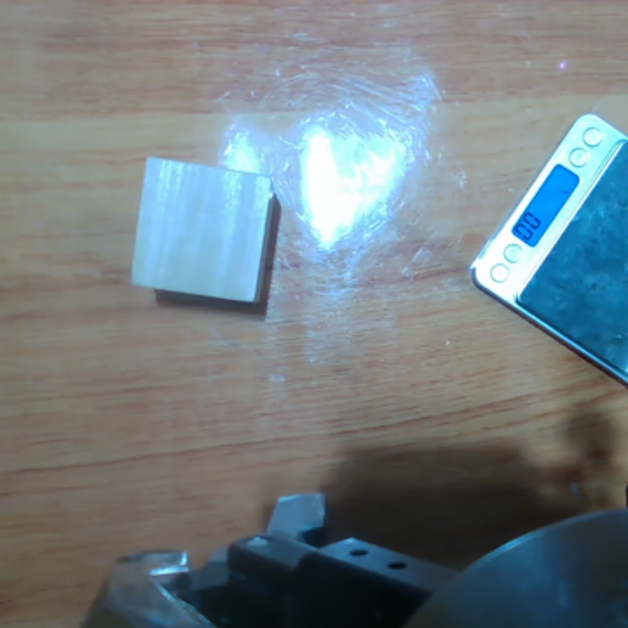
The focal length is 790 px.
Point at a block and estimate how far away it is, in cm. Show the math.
Position in the image: (204, 224)
Edge pixels: (139, 221), (266, 241)
Size in the image = sqrt((266 - 139)**2 + (241 - 221)**2) = 129 px
Actual size ~ 6.0 cm
Depth = focal length * actual size / size in the image = 790 * 6.0 / 129 = 36.7 cm
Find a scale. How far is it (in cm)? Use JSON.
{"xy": [623, 259], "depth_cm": 41.0}
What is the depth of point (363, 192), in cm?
42.5
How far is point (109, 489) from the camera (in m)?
0.43
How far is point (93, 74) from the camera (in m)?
0.42
